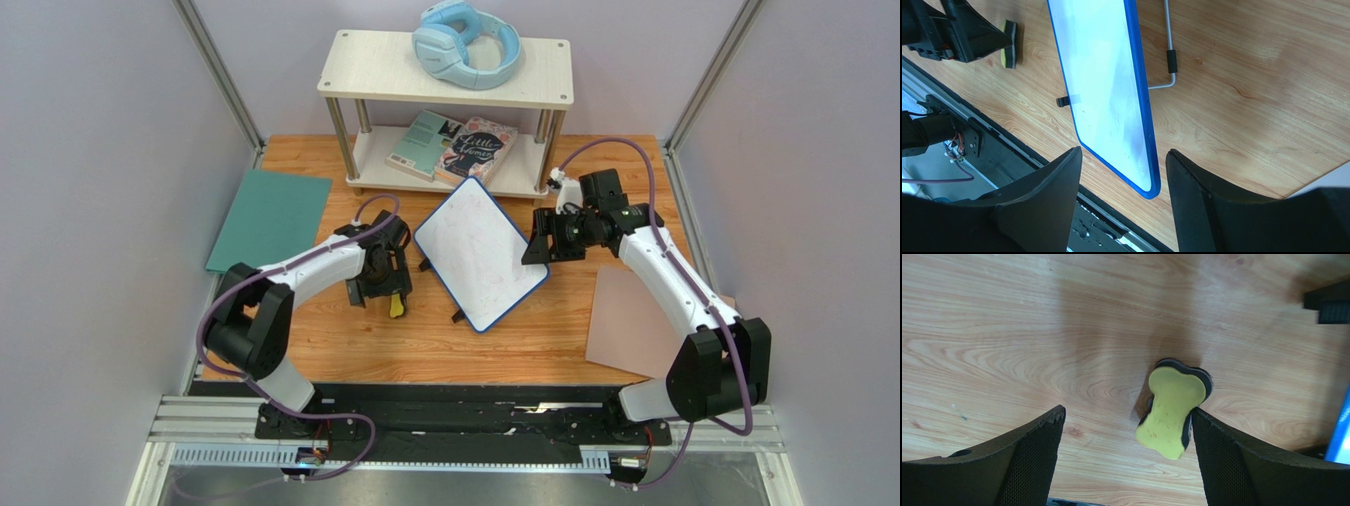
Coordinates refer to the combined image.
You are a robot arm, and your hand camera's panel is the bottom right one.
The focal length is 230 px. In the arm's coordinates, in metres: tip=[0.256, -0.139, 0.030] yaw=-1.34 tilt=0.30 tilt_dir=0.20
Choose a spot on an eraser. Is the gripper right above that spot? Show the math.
Eraser: pixel (1173, 406)
Where the gripper would land: (1127, 391)
Gap right in the picture ~ 0.028 m
Gap up in the picture ~ 0.006 m, after correcting for the viewing angle (in raw pixels, the point is below the landing spot)
Picture right, in the arm's axes = (cos(yaw), sin(yaw)) = (cos(-1.34), sin(-1.34)) = (0.229, -0.973)
Picture up, in the arm's axes = (-sin(yaw), cos(yaw)) = (0.973, 0.229)
Move = gap right * picture right + gap up * picture up = 0.028 * (0.229, -0.973) + 0.006 * (0.973, 0.229) = (0.012, -0.026) m
Goal = tip + move = (0.256, -0.139) + (0.012, -0.026) = (0.268, -0.165) m
Length of the move = sqrt(0.012**2 + (-0.026)**2) = 0.029 m
Lined up (within 0.02 m)? 0.029 >= 0.02, so no
